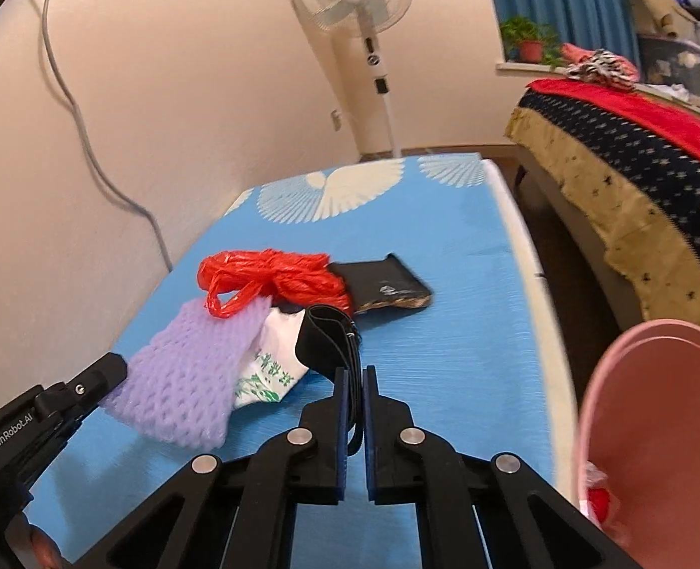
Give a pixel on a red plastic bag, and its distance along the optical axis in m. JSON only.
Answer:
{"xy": [274, 274], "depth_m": 0.249}

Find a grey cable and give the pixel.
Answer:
(79,123)

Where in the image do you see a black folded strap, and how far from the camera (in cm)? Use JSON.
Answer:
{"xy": [327, 342], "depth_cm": 13.1}

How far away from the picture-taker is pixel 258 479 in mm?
57

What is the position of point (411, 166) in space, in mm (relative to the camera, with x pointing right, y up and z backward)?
(98, 191, -465)

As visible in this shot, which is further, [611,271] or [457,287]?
[611,271]

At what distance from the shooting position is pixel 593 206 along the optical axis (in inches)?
17.28

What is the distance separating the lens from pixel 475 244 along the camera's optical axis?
0.283 m

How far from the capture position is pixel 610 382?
167 millimetres

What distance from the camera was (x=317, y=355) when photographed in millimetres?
137

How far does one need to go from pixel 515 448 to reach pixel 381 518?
8.2 centimetres

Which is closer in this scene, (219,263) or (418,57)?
(219,263)

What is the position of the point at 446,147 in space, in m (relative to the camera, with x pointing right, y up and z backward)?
(0.468, 0.680, -1.357)

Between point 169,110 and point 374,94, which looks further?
point 374,94

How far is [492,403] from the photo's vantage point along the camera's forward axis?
160 millimetres

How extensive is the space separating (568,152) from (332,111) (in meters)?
0.921

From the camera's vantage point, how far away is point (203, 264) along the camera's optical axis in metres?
0.241

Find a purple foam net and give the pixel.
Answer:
(189, 380)

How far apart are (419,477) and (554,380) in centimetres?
14.6

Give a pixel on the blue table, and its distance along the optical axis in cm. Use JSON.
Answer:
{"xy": [454, 354], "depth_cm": 20.0}

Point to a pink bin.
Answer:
(664, 455)

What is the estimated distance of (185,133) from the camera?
430 millimetres

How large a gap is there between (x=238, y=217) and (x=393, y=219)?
283 mm
